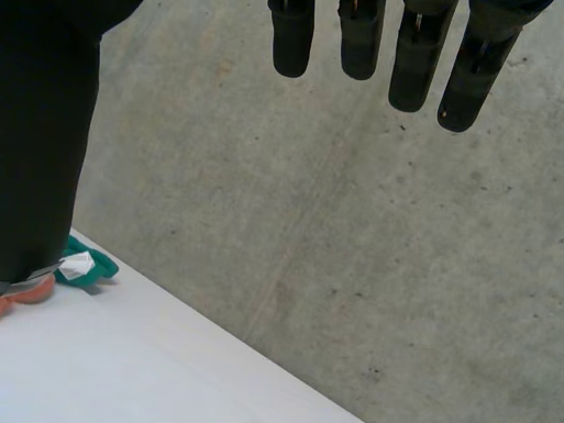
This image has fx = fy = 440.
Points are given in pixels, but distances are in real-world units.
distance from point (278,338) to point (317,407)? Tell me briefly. Roughly 5.0 inches in a straight line.
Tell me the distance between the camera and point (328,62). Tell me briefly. Approximately 27.9 inches.
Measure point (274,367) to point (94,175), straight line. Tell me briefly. Roughly 20.3 inches.
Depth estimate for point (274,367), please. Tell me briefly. 27.0 inches from the camera.
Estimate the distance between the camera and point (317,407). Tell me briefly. It's 24.4 inches away.
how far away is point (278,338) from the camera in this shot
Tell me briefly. Roughly 27.8 inches from the viewpoint.
